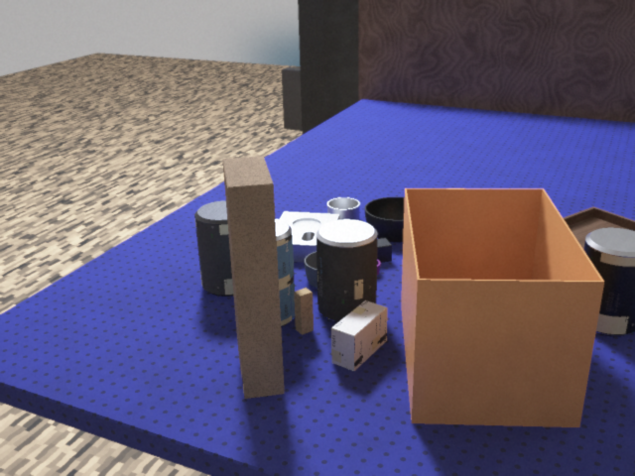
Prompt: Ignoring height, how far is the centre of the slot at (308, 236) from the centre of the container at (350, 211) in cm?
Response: 13.9

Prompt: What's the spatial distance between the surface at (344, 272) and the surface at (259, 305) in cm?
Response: 16.6

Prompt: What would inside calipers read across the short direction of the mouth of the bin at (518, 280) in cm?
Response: 15.7

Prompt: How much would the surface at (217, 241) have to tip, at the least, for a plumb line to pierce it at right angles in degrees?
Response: 90

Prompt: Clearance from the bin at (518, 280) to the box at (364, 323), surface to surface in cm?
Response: 2.0

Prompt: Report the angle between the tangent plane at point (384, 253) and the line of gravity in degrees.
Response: 0

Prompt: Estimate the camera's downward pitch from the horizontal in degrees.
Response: 25

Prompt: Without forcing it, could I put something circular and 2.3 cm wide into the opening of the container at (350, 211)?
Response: yep

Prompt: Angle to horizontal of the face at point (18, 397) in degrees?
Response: 90

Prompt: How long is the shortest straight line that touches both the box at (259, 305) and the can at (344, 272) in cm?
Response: 8.5

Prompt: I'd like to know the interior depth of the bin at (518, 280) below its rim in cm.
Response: 15.7

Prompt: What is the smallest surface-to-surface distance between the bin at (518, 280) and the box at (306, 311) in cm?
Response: 10.7

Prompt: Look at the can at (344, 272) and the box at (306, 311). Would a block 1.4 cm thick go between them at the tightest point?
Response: yep

